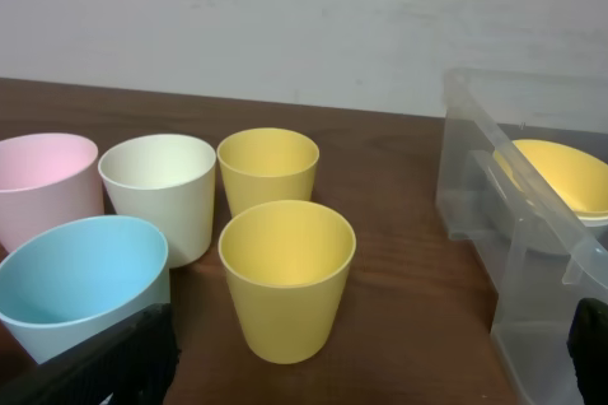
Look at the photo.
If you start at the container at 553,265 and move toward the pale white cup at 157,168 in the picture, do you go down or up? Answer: Up.
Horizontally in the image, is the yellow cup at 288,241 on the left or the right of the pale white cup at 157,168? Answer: Right.
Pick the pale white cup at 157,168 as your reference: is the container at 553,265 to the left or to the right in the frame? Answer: Right.
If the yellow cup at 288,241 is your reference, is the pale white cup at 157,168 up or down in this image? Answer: Up.
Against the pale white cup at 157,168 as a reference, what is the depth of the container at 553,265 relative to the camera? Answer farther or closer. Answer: Closer.
